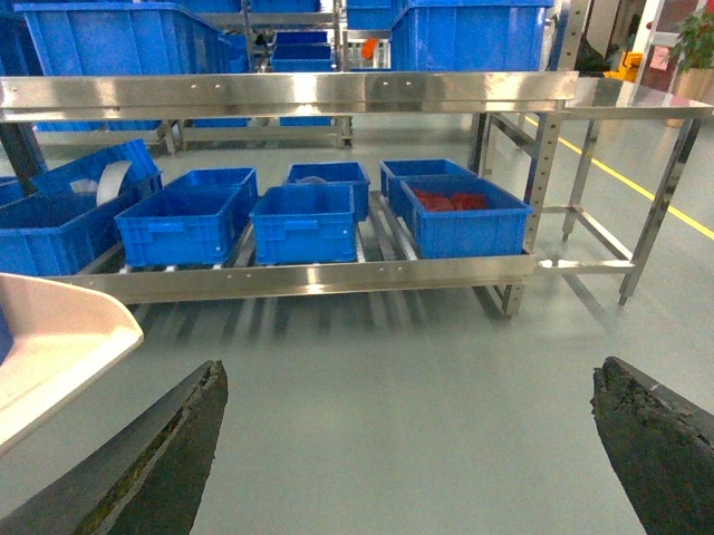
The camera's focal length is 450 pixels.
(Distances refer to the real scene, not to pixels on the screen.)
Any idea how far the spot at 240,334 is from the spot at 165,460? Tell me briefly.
My estimate is 167.5 cm.
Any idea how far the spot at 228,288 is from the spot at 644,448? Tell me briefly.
My estimate is 138.8 cm.
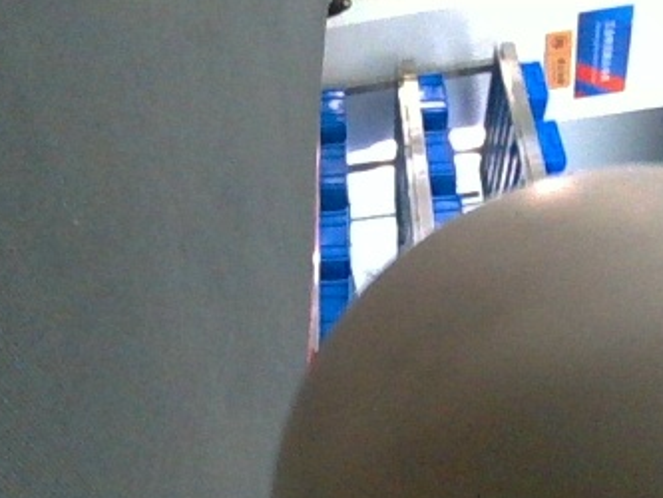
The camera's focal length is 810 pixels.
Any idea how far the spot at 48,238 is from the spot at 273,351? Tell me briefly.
My estimate is 38.0 cm.
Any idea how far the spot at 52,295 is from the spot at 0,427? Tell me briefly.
My estimate is 6.3 cm.
